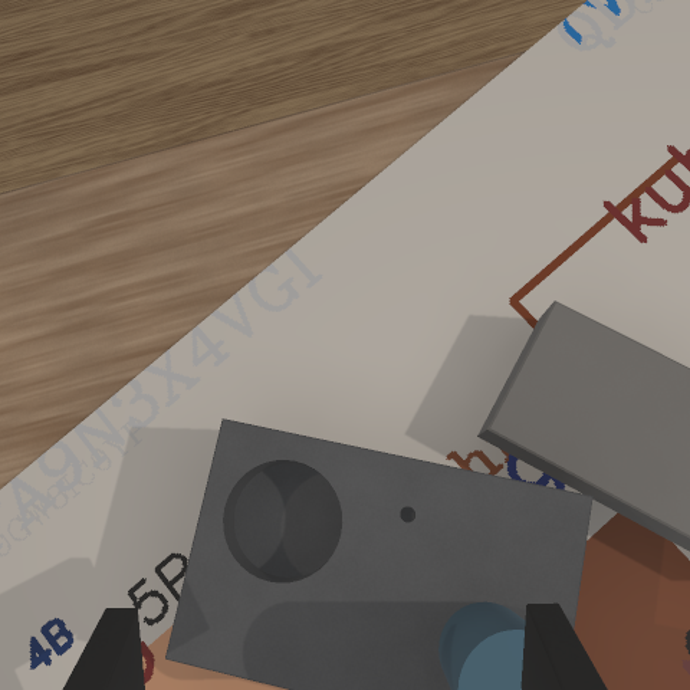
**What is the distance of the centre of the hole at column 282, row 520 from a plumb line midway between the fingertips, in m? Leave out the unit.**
0.032

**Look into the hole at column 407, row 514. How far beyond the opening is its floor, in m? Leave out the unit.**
0.005

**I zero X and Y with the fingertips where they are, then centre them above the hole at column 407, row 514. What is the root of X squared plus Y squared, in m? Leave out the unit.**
0.032

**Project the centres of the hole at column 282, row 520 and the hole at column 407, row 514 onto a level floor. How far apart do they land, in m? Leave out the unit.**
0.040

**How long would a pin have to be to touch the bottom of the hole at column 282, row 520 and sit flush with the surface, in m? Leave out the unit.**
0.020

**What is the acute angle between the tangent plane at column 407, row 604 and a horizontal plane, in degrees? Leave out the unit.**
0

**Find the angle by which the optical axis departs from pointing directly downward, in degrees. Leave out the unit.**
12

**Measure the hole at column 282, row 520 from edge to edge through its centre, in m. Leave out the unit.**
0.039

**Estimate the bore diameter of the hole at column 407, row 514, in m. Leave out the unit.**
0.005

